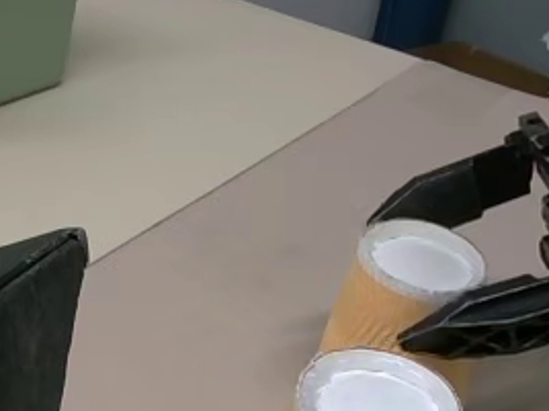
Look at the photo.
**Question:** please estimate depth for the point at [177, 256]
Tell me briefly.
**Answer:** Depth: 42.8 centimeters.

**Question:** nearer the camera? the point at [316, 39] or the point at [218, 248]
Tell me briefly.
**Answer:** The point at [218, 248], by the look of it.

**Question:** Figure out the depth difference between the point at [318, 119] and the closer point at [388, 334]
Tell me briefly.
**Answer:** Around 32.4 centimeters deeper.

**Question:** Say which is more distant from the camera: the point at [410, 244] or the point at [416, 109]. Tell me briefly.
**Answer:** I'd go with the point at [416, 109].

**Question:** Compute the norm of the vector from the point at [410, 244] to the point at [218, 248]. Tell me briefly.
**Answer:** Roughly 15.6 centimeters.

